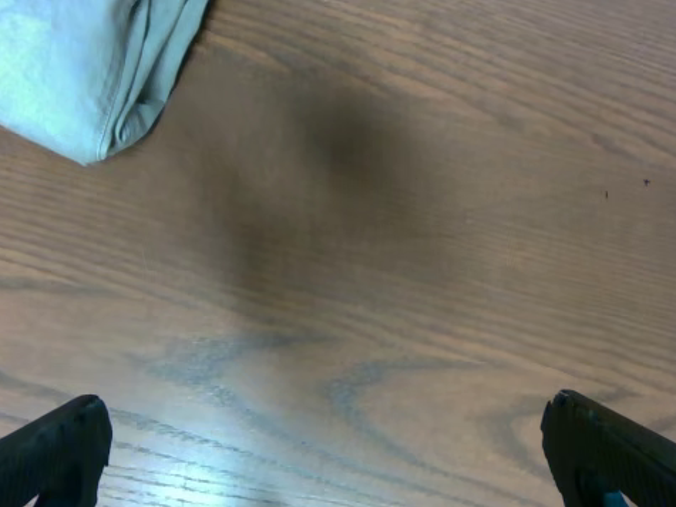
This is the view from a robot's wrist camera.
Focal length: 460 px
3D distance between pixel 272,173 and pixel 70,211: 133 millimeters
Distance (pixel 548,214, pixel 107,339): 315 millimeters
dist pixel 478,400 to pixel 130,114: 291 millimeters
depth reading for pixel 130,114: 285 millimeters
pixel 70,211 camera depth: 293 millimeters
